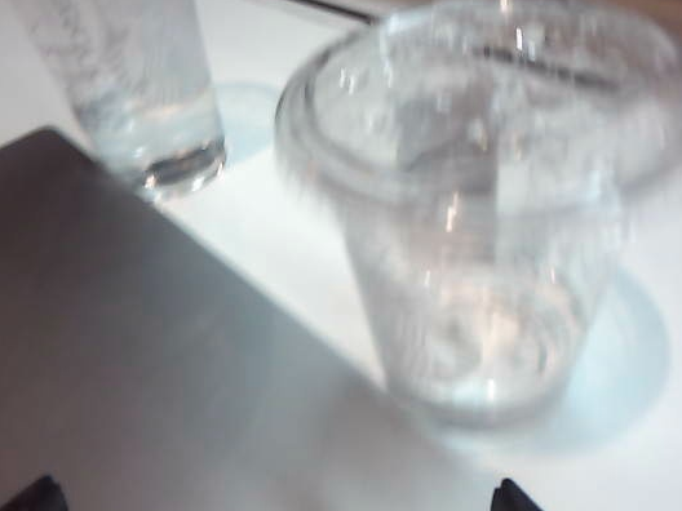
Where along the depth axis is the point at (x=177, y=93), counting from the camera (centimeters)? I'd say 28.5 cm.
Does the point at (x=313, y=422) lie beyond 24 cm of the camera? Nope.
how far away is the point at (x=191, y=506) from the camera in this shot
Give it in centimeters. Estimated at 16.1 cm.
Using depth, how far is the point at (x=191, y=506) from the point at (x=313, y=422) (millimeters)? It's about 41 mm.
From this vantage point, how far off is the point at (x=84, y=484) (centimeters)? Roughly 17.0 cm from the viewpoint.
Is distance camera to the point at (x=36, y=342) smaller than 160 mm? Nope.
